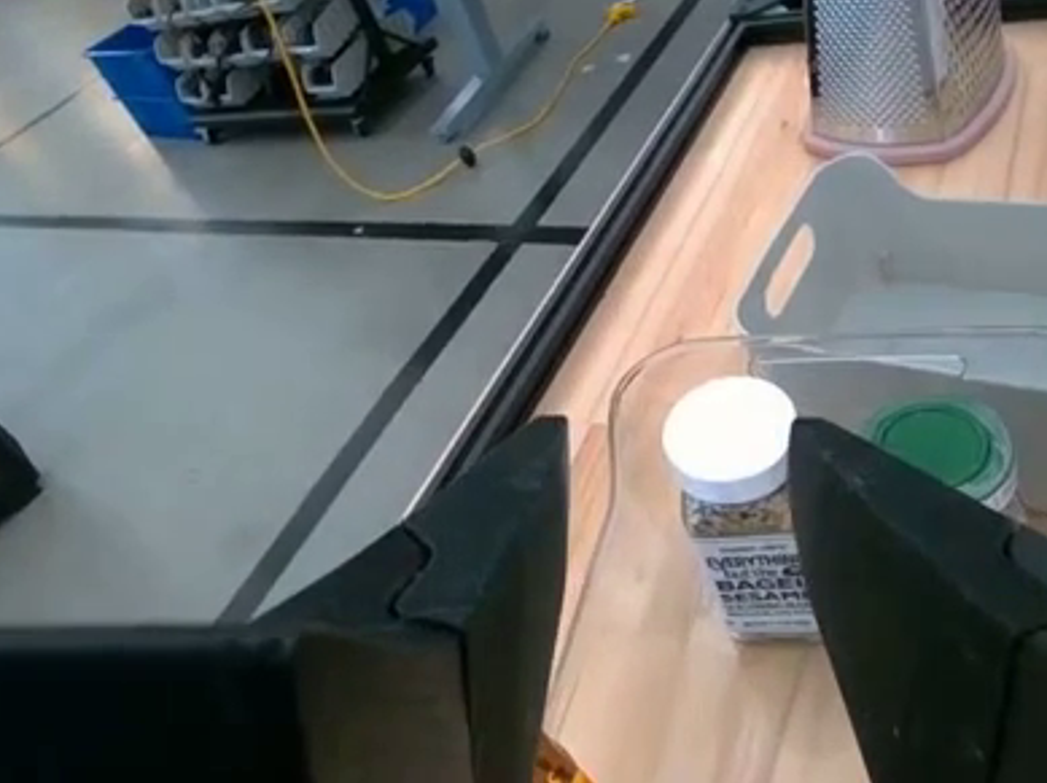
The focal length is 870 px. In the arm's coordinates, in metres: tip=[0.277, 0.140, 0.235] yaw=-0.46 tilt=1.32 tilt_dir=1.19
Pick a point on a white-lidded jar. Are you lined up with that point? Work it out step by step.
White-lidded jar: at (733, 496)
Going straight down, the gripper lands: below the image
Error right in the image ≈ -0.010 m
Error up in the image ≈ 0.115 m
Image right, in the arm's axes = (cos(yaw), sin(yaw)) = (cos(-0.46), sin(-0.46)) = (0.896, -0.444)
Image up, in the arm's axes = (-sin(yaw), cos(yaw)) = (0.444, 0.896)
Move = error right · image right + error up · image up = -0.010 · (0.896, -0.444) + 0.115 · (0.444, 0.896) = (0.042, 0.107) m
Target = tip + move = (0.277, 0.140) + (0.042, 0.107) = (0.319, 0.247) m
Distance to move = √(0.042² + 0.107²) = 0.115 m
Lined up (within 0.02 m)? 0.115 ≥ 0.02, so no
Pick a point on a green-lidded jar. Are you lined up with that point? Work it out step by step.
Green-lidded jar: at (935, 445)
Going straight down, the gripper lands: below the image
Error right in the image ≈ 0.056 m
Error up in the image ≈ 0.127 m
Image right, in the arm's axes = (cos(yaw), sin(yaw)) = (cos(-0.46), sin(-0.46)) = (0.896, -0.444)
Image up, in the arm's axes = (-sin(yaw), cos(yaw)) = (0.444, 0.896)
Move = error right · image right + error up · image up = 0.056 · (0.896, -0.444) + 0.127 · (0.444, 0.896) = (0.107, 0.089) m
Target = tip + move = (0.277, 0.140) + (0.107, 0.089) = (0.384, 0.229) m
Distance to move = √(0.107² + 0.089²) = 0.139 m
Lined up (within 0.02 m)? 0.139 ≥ 0.02, so no
